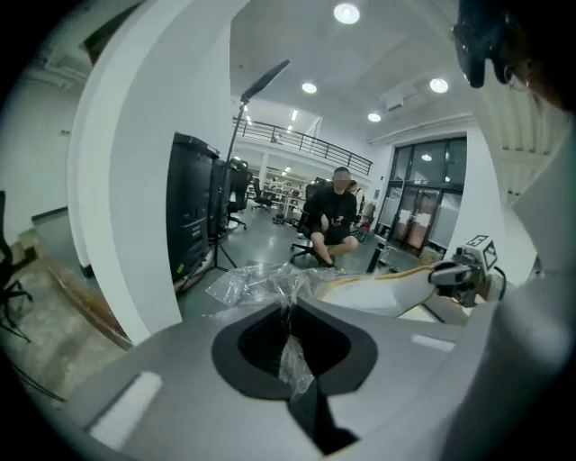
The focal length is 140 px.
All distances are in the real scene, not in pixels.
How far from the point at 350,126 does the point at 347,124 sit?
0.604 ft

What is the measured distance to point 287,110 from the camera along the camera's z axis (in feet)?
15.93

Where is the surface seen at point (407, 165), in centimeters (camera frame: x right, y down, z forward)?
(501.8, -273.1, 429.2)

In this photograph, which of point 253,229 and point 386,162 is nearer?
point 253,229

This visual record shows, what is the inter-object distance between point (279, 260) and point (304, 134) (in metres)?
5.81

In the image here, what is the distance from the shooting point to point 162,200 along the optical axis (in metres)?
0.37

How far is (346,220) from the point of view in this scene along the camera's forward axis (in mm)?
1487

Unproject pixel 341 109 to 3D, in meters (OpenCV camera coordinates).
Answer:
(2.228, -5.013, 4.311)

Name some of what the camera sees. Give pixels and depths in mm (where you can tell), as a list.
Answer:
- chair (310, 196): 1603 mm
- slipper (388, 289)
- plastic bag (256, 284)

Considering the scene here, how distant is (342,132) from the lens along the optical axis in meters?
5.36

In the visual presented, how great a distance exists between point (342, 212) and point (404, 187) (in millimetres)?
5232

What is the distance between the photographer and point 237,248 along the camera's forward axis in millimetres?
1685

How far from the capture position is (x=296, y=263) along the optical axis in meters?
1.66

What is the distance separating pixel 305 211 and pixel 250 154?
5136 mm

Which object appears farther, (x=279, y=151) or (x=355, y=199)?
(x=279, y=151)

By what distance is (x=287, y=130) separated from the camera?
5.05m

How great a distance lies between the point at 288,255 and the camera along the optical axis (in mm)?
1858

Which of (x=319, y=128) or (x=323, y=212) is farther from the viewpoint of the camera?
(x=319, y=128)
